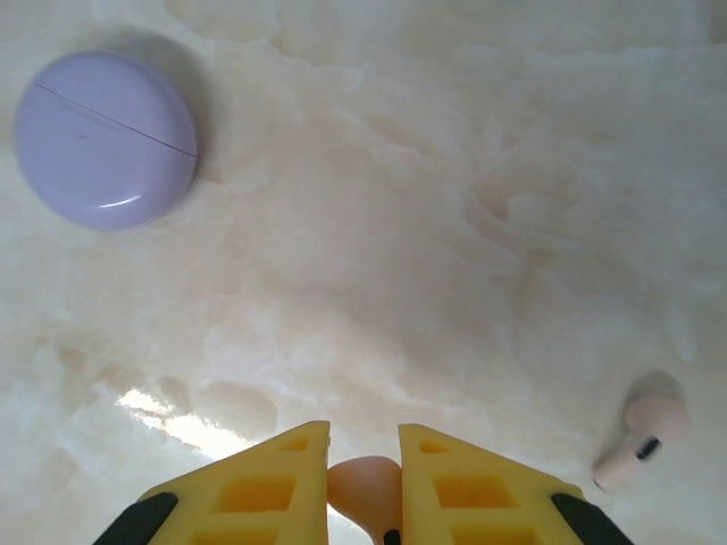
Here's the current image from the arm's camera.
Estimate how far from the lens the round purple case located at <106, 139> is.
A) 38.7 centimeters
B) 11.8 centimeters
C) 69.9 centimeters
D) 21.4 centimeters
B
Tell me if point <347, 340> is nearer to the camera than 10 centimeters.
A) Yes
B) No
B
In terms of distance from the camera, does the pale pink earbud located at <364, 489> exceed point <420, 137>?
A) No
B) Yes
A
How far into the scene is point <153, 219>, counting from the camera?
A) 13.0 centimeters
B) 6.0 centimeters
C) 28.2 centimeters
A
